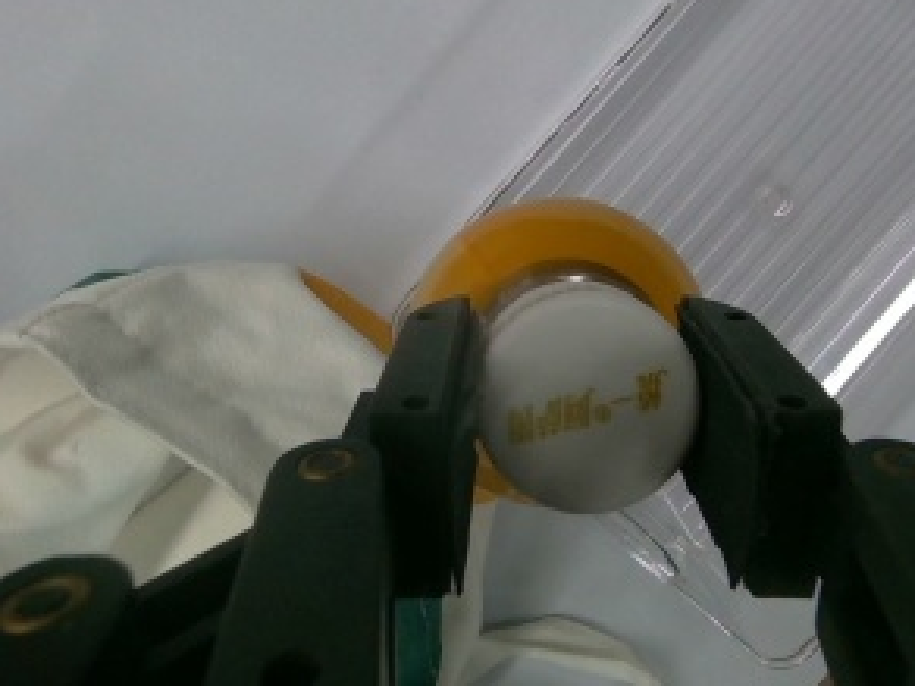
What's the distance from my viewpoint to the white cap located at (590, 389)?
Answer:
about 8.8 centimeters
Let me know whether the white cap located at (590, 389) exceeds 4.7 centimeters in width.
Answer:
no
